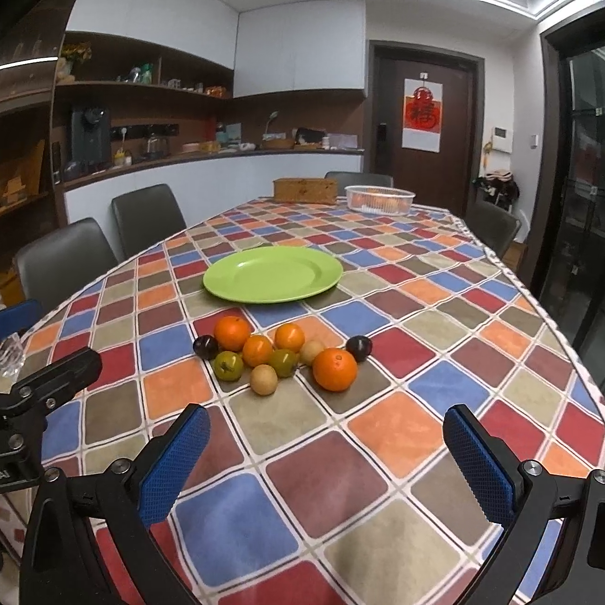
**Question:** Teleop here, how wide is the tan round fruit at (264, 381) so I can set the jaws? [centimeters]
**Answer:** It's about 2.6 cm across.

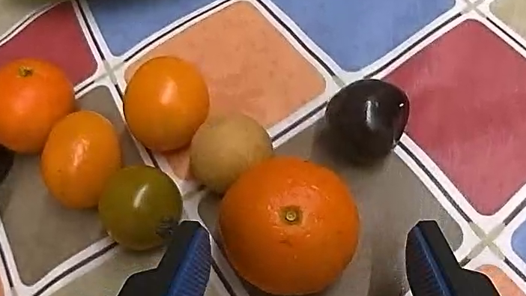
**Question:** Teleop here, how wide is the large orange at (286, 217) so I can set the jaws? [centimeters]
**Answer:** It's about 3.9 cm across.

